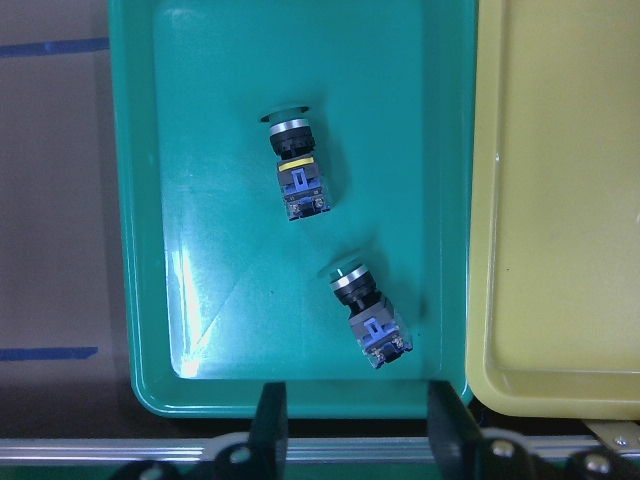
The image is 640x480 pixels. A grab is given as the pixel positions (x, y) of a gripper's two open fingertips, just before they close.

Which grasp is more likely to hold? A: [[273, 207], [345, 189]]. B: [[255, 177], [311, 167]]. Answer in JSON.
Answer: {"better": "A", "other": "finger_hits_object"}

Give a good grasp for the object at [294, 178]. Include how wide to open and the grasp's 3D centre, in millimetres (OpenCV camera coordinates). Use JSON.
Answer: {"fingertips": [[272, 196], [341, 178]], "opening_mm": 52, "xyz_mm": [-11, -38, 336]}

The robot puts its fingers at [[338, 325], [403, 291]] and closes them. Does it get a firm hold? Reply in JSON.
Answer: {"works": true}

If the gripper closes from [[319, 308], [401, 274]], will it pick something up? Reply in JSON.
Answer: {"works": true}

